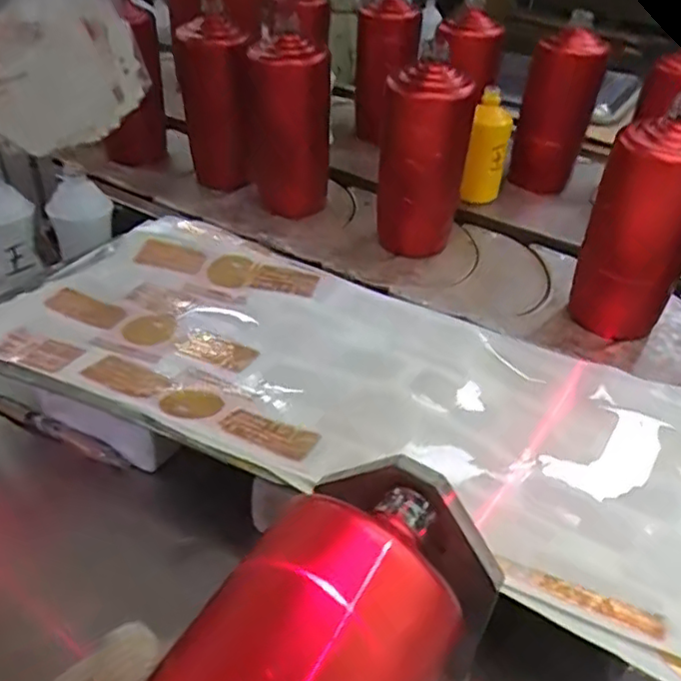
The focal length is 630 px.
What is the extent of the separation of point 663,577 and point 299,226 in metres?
0.481

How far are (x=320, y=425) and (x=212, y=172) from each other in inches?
18.26

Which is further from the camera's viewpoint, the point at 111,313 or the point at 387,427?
the point at 111,313

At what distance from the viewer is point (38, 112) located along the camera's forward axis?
61.2 cm

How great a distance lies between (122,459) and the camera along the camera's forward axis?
1.411ft

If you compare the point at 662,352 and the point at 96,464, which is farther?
the point at 662,352

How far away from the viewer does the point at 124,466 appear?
429mm

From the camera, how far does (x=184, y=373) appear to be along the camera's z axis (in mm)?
427

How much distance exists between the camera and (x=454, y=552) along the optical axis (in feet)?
0.914

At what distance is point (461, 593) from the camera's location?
0.915ft

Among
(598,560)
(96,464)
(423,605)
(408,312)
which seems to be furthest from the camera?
(408,312)

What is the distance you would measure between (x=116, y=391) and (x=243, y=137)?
417 millimetres

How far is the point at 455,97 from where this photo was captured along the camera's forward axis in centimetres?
54.6

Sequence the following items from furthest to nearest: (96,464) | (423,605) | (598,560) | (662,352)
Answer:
1. (662,352)
2. (96,464)
3. (598,560)
4. (423,605)

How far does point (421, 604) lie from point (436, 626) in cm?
1.1

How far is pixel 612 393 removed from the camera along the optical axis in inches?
17.34

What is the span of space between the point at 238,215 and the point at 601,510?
1.639 ft

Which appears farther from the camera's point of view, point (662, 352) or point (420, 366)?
point (662, 352)

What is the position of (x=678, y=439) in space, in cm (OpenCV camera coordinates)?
(22.1, 6.5, 41.2)

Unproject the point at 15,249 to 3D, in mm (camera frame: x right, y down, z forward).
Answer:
(-278, -78, 541)

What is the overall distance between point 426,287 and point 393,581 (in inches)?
16.40

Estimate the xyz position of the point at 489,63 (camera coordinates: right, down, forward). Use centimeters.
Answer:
(18.3, -34.0, 77.6)

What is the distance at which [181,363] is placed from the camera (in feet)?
1.426
